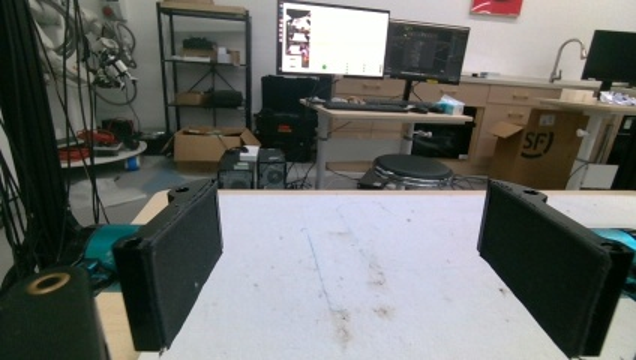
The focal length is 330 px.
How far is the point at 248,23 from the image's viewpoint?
2718 millimetres

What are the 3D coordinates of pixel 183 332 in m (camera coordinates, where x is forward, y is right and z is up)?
(0.236, -0.098, -0.111)

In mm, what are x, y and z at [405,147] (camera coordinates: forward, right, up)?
(2068, 555, 204)

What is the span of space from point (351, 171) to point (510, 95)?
1486 millimetres

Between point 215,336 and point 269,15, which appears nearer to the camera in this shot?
point 215,336

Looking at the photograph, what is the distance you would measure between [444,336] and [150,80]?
3317 mm

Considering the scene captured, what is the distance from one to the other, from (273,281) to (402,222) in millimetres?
209

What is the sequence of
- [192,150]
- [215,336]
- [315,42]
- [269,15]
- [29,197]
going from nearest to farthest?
[215,336] < [29,197] < [315,42] < [192,150] < [269,15]

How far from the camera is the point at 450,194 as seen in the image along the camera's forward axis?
21.89 inches

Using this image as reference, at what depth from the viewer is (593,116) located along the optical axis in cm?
189.3

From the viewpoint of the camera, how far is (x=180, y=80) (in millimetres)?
3035

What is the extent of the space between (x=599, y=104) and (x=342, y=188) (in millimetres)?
1624

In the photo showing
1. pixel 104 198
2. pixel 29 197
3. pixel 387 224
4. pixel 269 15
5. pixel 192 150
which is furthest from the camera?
pixel 269 15

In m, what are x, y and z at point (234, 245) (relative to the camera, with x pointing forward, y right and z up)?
(0.354, -0.091, -0.071)

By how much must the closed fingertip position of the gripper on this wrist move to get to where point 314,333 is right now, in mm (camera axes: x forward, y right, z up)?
(129, -13, -107)

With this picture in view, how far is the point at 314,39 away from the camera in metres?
1.699

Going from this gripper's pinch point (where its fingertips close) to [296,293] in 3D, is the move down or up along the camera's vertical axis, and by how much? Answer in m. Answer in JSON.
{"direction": "down", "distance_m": 0.092}

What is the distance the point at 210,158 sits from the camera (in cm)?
246.3

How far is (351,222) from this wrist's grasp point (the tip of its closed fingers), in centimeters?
31.8

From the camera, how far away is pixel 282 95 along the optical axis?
295.6cm

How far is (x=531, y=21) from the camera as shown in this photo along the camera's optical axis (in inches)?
123.92

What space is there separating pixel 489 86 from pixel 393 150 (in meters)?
1.277

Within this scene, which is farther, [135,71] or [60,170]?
[135,71]

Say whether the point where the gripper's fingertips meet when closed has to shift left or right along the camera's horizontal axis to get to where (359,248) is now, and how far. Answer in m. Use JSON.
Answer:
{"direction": "right", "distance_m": 0.036}

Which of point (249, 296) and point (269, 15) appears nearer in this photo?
point (249, 296)

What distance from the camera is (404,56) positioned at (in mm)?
1893

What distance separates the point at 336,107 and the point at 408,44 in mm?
640
